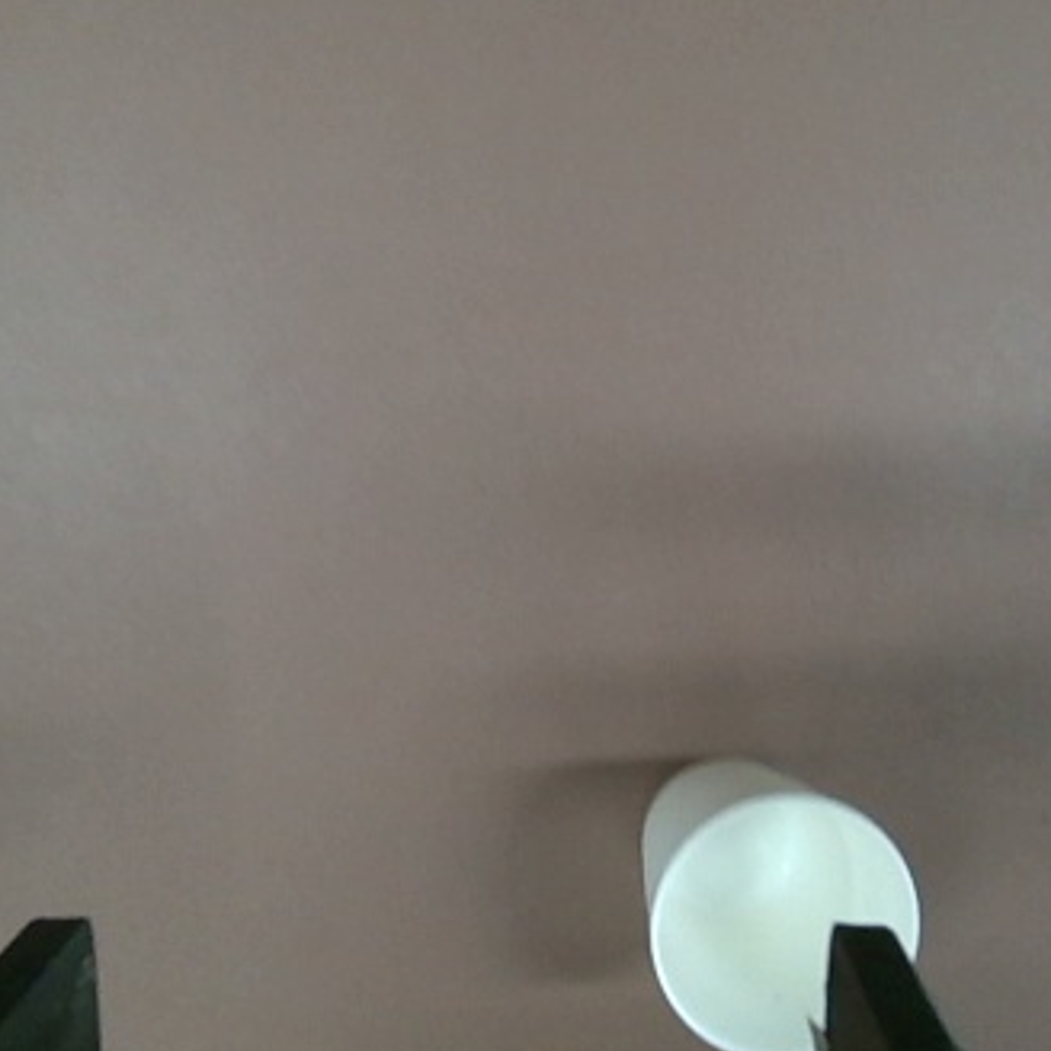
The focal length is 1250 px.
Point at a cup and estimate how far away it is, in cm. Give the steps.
Location: (761, 860)
Endpoints: (671, 997), (846, 806)
Size in the image = sqrt((846 - 671)^2 + (997 - 806)^2) = 259 px
Actual size ≈ 7.2 cm
Distance = focal length * actual size / size in the image = 1250 * 7.2 / 259 = 34.7 cm
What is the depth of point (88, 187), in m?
0.40
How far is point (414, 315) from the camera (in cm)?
41.2
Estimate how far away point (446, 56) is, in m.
0.41
